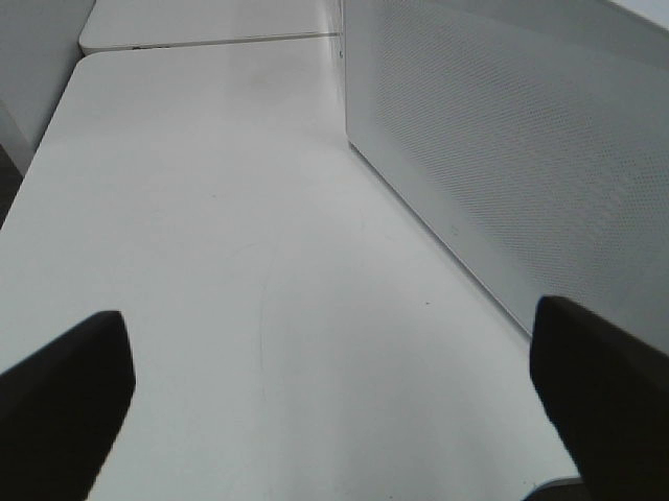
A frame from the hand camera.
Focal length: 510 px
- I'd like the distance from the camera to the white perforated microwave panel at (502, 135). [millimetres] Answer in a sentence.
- The white perforated microwave panel at (502, 135) appears at a camera distance of 331 millimetres.
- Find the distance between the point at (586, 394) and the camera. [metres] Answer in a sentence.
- The point at (586, 394) appears at a camera distance of 0.100 metres.
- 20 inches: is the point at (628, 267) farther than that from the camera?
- No.
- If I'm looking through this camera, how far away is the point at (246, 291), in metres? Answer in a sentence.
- Along the camera's viewing axis, the point at (246, 291) is 0.442 metres out.
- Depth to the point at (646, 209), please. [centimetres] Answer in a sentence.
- From the lens, the point at (646, 209) is about 25.7 centimetres away.
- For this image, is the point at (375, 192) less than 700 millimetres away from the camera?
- Yes.
